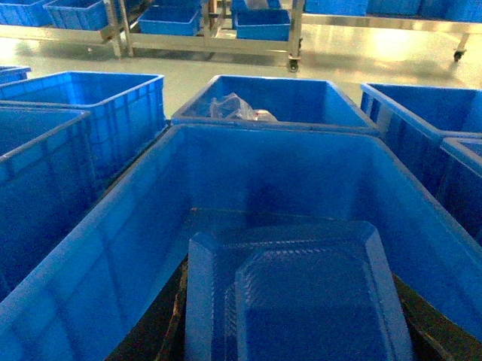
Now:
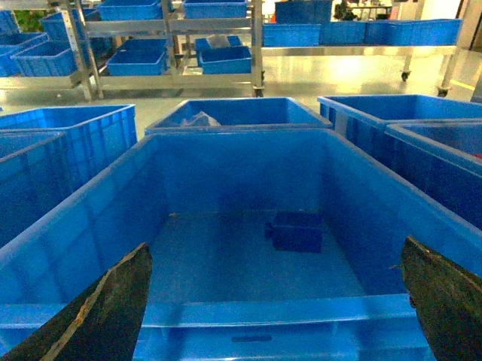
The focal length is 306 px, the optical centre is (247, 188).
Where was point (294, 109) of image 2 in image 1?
[335, 99]
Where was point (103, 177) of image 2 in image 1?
[122, 190]
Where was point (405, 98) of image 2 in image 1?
[460, 92]
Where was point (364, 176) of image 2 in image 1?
[415, 213]
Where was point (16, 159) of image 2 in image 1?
[36, 146]
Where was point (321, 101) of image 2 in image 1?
[365, 90]
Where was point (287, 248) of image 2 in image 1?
hidden
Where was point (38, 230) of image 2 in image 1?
[44, 275]
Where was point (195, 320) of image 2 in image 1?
out of view
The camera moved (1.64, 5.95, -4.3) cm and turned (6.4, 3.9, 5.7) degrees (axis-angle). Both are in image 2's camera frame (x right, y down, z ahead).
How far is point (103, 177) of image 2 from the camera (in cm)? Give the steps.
Match in image 1: (122, 190)
Lens distortion: small
Corrected for the turn = (122, 190) rotated by (-6.4, -3.9, -5.7) degrees = (98, 239)
Disparity in y = 239 - 177 = 62 px
Pixels from centre = 239 - 188 = 51 px
Depth = (focal length * move down - pixels from centre * move ahead) / disparity = (306 * 5.95 - 51 * (-4.3)) / 62 = (1820.7 - (-219.3)) / 62 = 2040 / 62 = 32.9 cm
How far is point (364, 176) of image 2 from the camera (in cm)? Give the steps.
Match in image 1: (415, 213)
Lens distortion: small
Corrected for the turn = (415, 213) rotated by (-6.4, -3.9, -5.7) degrees = (394, 231)
Disparity in y = 231 - 176 = 55 px
Pixels from centre = 231 - 188 = 43 px
Depth = (focal length * move down - pixels from centre * move ahead) / disparity = (306 * 5.95 - 43 * (-4.3)) / 55 = (1820.7 - (-184.9)) / 55 = 2005.6 / 55 = 36.5 cm
